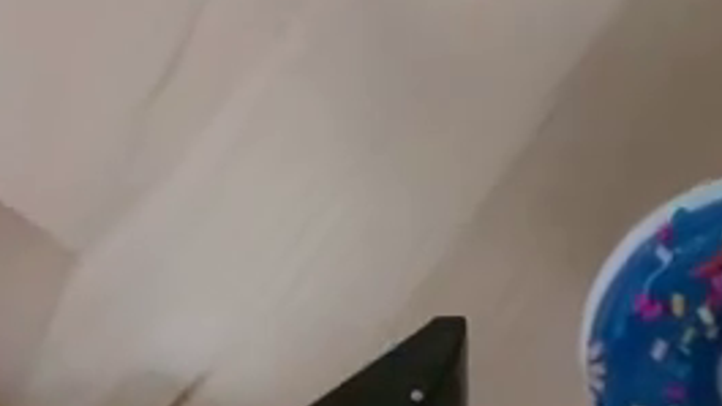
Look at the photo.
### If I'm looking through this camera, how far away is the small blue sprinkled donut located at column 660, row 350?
0.105 meters.

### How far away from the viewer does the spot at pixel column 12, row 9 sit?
0.136 meters.

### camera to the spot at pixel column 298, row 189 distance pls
0.132 meters.

